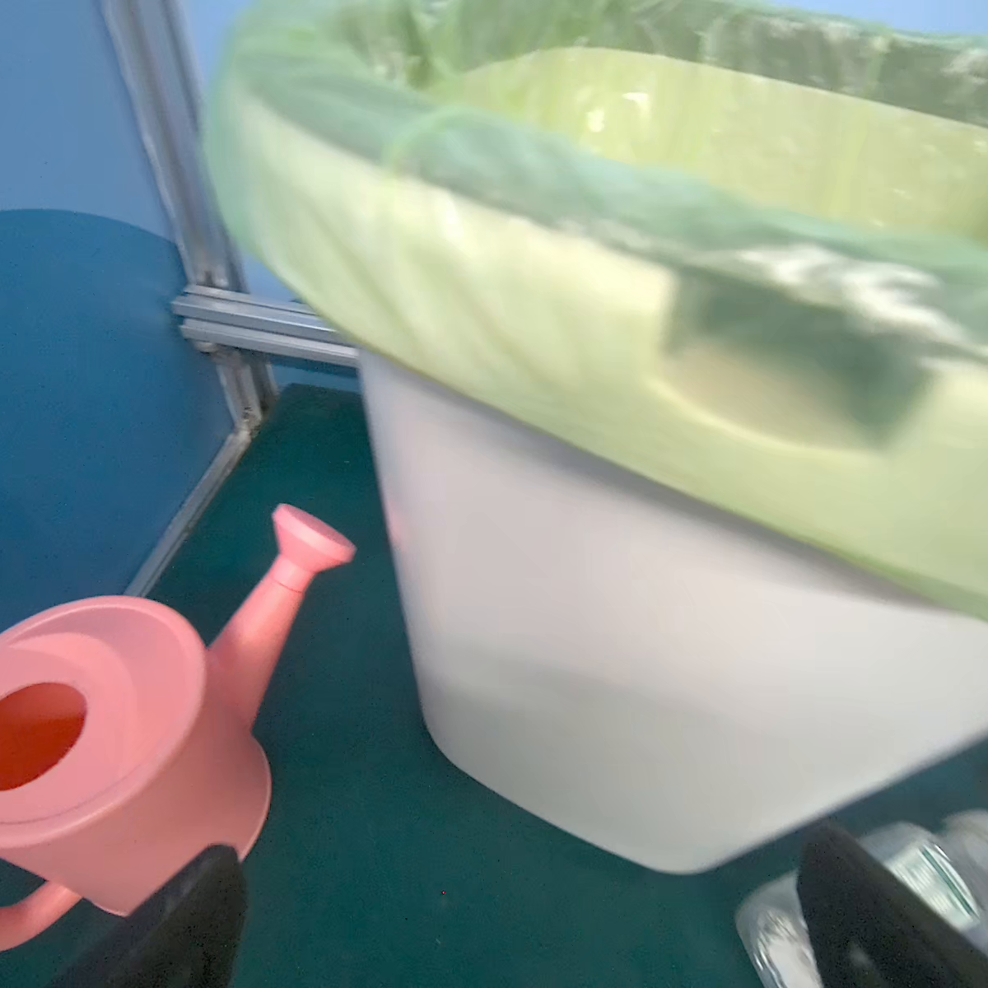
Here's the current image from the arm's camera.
(1) Suppose the gripper grabbed at its current spot and missed the pink watering can at (89, 763); from the camera's view, was the pink watering can at (89, 763) to the left or right of the miss?
Solution: left
(2) Would turning the camera to the right make the pink watering can at (89, 763) drift toward the edge of the frame?
Solution: yes
